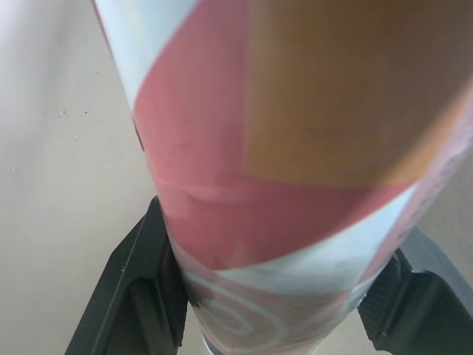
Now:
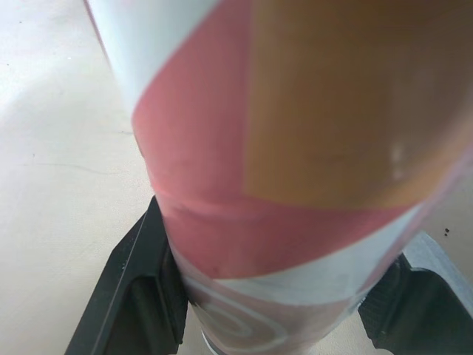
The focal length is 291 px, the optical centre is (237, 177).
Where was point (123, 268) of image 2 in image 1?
on the gripper
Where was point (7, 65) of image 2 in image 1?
out of view
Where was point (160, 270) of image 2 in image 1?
on the gripper
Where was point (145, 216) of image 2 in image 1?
on the gripper
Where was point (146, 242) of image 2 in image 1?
on the gripper
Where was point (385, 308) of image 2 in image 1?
on the gripper
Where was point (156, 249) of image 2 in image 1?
on the gripper
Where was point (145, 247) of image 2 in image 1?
on the gripper
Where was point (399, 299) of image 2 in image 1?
on the gripper
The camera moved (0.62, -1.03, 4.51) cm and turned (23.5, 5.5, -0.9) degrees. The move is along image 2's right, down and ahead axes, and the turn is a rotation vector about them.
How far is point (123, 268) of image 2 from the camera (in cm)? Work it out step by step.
Match in image 1: it moves with the camera, so can't triangulate
Depth by eye: about 6.0 cm
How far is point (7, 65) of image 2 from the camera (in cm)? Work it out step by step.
Match in image 1: out of view, so can't triangulate
Depth by eye: about 18.5 cm
